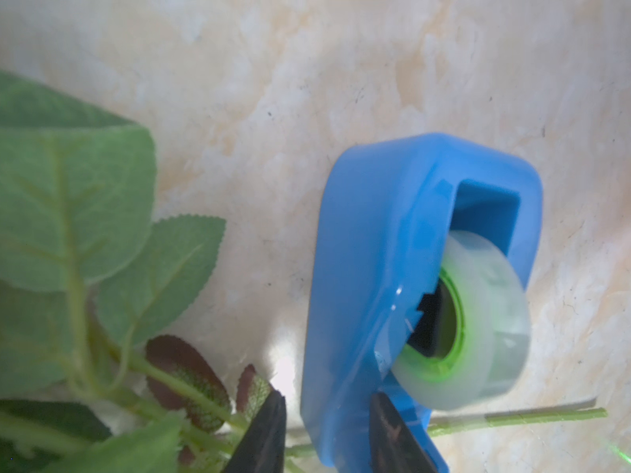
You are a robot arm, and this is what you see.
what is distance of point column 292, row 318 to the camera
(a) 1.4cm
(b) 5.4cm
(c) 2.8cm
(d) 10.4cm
(d) 10.4cm
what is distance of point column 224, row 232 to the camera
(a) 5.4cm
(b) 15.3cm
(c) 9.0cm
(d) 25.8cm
(c) 9.0cm
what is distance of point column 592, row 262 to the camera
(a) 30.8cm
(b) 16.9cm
(b) 16.9cm
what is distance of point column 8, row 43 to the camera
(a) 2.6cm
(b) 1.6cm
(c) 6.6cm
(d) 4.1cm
(c) 6.6cm
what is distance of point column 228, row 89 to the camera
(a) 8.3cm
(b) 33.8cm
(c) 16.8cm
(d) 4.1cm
(a) 8.3cm
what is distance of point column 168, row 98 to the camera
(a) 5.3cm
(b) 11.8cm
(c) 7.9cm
(c) 7.9cm
